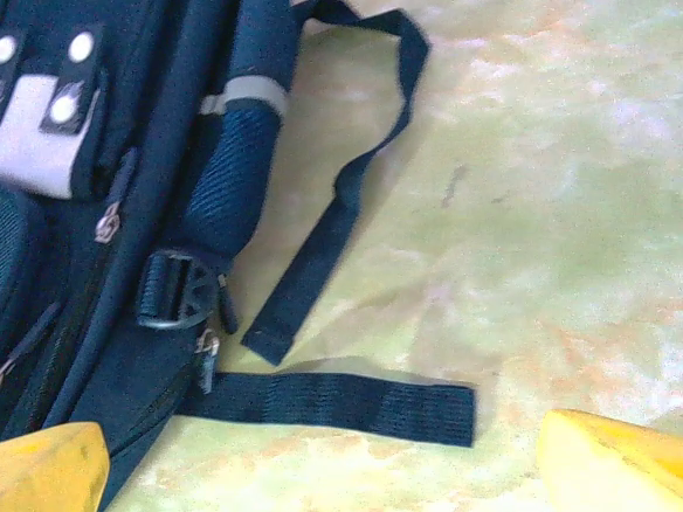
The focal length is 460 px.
If the items were listed from top to bottom as they appear in the image, would the dark buckle at pixel (174, 295) come after the loose strap at pixel (338, 405)?
1) no
2) yes
1
If someone meant to list the dark buckle at pixel (174, 295) and the loose strap at pixel (338, 405) from left to right but mistakenly went right to left, which would they name first, the loose strap at pixel (338, 405) or the dark buckle at pixel (174, 295)?
1) the loose strap
2) the dark buckle
1
Compared with the loose strap at pixel (338, 405), does the dark buckle at pixel (174, 295) have more room between it and the photo's top edge?
1) yes
2) no
2
Suppose the dark buckle at pixel (174, 295) is centered in the frame; which way should the camera turn to center the loose strap at pixel (338, 405) instead, right or left?
1) left
2) right
2
